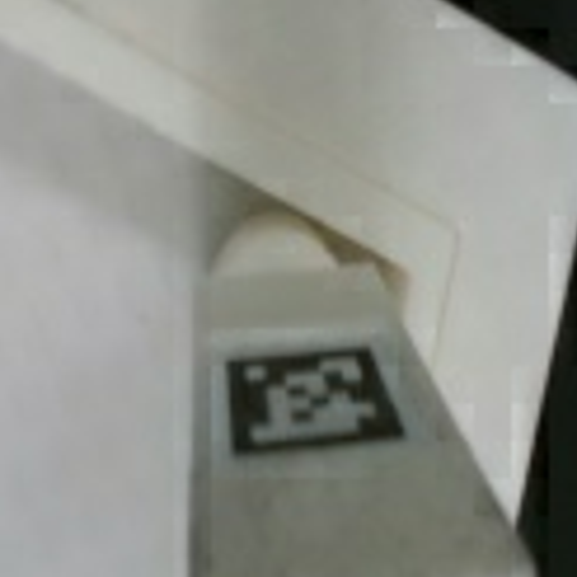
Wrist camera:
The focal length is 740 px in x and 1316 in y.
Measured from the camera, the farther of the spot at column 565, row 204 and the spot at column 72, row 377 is the spot at column 72, row 377.
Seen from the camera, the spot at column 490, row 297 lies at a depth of 133 mm.
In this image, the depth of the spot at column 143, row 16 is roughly 127 mm.
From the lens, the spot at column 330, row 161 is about 130 mm away.
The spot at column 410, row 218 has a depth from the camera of 131 mm.
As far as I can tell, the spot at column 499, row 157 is 131 mm from the camera.
